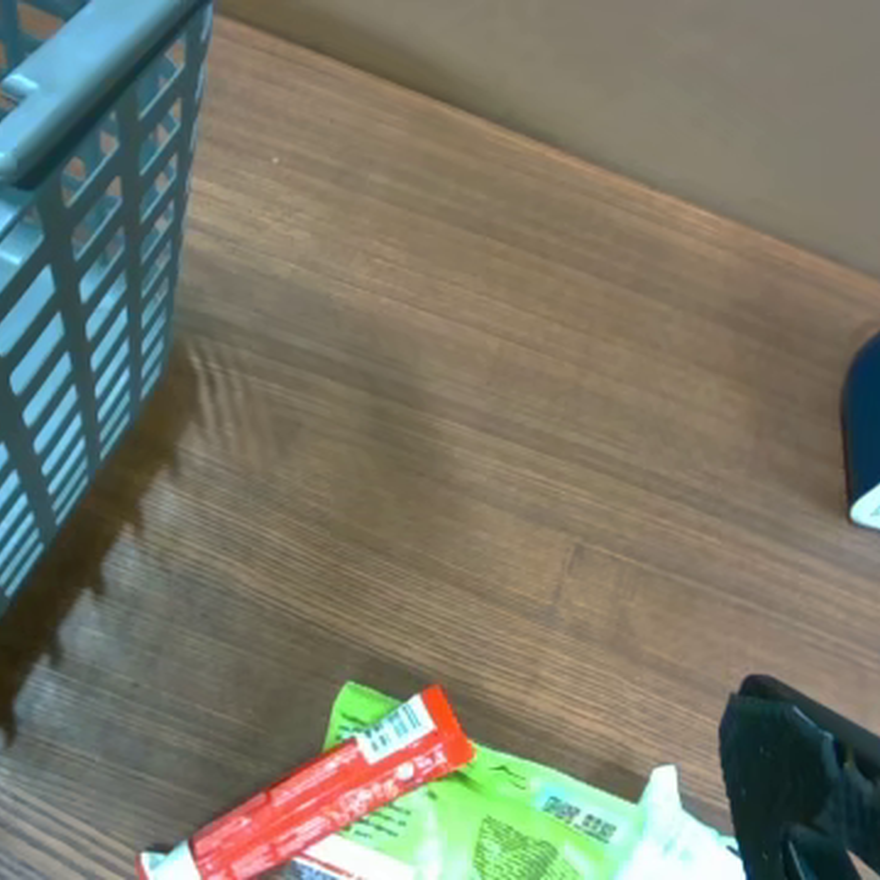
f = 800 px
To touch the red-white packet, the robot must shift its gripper 3.3 centimetres right, 19.4 centimetres down and 17.5 centimetres forward.
